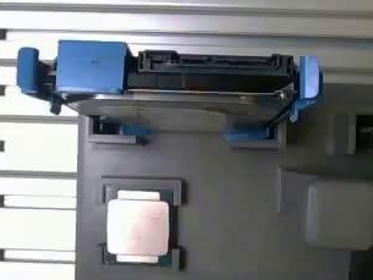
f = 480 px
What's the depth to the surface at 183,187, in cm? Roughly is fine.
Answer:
About 34 cm.
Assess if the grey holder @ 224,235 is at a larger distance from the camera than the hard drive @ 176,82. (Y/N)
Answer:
Y
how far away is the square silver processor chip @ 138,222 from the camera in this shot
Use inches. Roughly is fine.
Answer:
Its depth is about 13 in.
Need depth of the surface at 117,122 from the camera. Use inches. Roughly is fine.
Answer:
12 in from the camera.
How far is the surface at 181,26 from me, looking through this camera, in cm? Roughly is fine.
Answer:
I'd estimate 35 cm.
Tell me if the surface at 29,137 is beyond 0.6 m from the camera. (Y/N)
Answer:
N
